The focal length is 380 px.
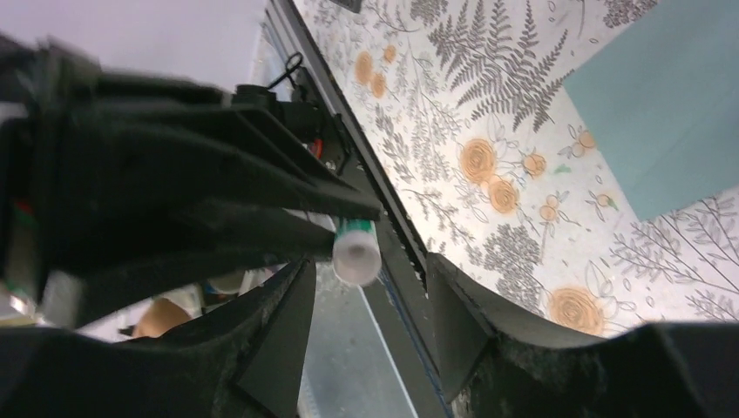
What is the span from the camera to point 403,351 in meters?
0.46

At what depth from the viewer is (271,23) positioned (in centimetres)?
70.3

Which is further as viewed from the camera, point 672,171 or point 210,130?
point 672,171

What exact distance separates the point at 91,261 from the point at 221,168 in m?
0.05

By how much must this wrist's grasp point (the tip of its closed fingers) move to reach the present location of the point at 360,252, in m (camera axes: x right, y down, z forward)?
(-0.004, -0.003, 0.001)

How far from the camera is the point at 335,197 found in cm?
16.0

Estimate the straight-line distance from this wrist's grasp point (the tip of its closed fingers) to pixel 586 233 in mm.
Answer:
190

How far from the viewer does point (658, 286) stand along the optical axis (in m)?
0.23

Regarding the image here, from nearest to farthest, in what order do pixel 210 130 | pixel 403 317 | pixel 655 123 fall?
pixel 210 130
pixel 655 123
pixel 403 317

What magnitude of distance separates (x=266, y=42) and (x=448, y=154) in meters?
0.54

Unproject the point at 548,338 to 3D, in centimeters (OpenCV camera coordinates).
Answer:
(3.0, 2.2, 6.5)

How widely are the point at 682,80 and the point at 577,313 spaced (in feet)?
0.54

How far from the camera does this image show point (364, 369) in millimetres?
551

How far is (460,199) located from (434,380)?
211 mm

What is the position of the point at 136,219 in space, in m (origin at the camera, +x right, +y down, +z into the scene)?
(-0.084, 0.002, 0.132)

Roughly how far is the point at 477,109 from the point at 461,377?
0.28m

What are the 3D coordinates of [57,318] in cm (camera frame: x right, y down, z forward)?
(-9.1, 3.0, 10.7)

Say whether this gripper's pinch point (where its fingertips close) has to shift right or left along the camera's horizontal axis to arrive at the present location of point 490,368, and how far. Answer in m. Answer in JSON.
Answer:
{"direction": "right", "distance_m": 0.021}

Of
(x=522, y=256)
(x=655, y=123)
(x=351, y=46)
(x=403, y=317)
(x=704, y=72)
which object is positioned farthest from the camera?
(x=351, y=46)

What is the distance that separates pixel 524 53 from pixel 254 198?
9.78 inches

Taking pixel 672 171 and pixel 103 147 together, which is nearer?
pixel 103 147

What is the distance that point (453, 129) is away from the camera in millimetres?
358

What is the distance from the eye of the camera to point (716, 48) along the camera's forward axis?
197 millimetres

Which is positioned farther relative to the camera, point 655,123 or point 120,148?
point 655,123

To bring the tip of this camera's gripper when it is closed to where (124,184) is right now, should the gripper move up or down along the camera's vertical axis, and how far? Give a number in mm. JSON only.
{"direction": "up", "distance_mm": 26}

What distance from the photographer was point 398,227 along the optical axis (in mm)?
448

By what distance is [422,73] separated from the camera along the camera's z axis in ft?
1.26
